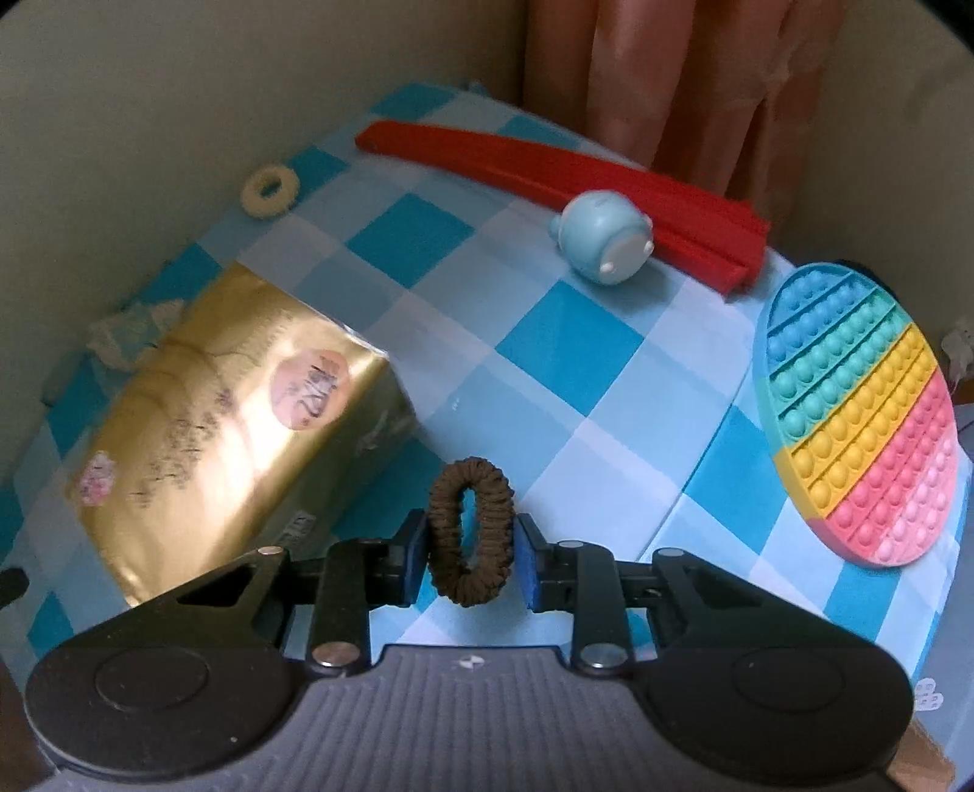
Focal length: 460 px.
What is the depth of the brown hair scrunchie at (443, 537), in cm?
15.4
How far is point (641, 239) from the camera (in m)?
0.190
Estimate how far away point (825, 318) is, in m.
0.203
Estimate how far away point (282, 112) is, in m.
0.238
